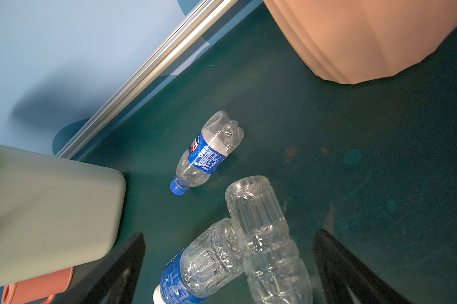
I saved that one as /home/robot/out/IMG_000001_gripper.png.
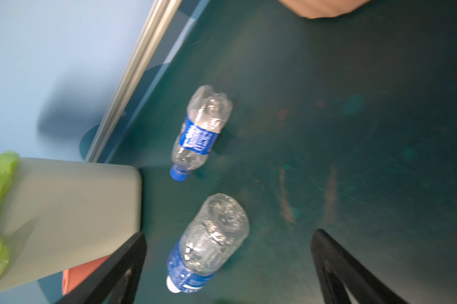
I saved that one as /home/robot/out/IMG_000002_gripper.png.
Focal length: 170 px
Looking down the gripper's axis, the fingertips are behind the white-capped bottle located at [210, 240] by 6.4cm.
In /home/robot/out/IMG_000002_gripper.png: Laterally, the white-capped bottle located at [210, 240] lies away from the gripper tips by 1.3cm to the left.
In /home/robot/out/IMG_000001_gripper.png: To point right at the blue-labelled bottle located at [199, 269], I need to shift 2.7cm to the left and 13.7cm down.
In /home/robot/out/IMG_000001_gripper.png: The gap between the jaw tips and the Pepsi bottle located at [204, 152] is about 17.4cm.
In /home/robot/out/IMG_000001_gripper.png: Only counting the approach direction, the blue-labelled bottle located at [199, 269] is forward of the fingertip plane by 6.1cm.
